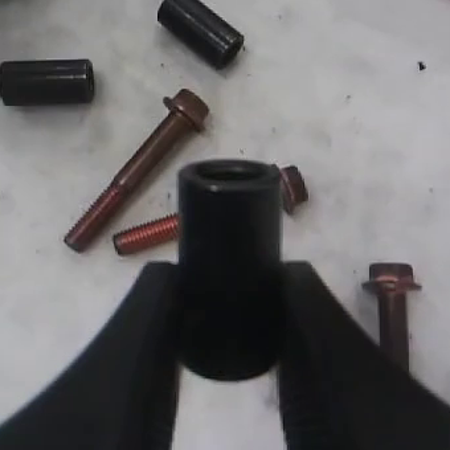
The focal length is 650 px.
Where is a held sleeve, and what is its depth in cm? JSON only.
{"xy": [229, 265], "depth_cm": 10.3}
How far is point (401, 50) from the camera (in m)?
0.274
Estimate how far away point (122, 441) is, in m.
0.065
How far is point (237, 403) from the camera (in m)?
0.230
